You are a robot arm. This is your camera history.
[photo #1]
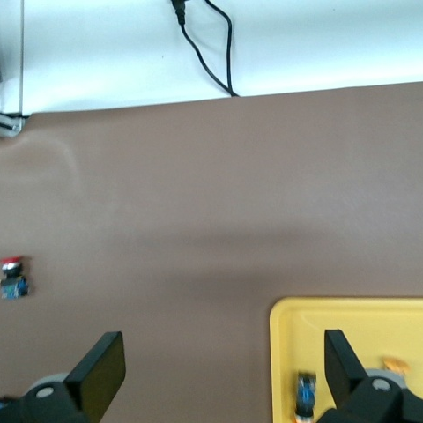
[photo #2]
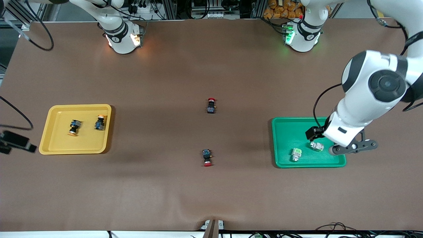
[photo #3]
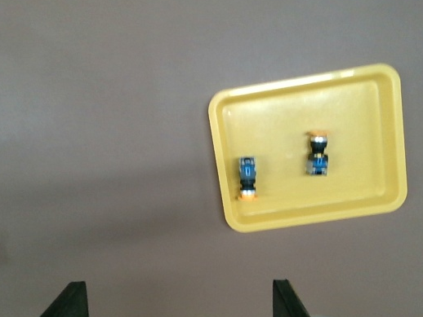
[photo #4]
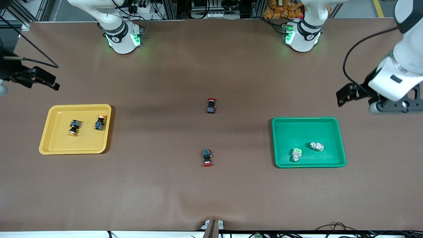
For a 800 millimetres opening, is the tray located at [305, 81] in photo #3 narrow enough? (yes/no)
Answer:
Yes.
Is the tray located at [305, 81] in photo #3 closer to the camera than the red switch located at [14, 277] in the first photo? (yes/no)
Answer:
Yes.
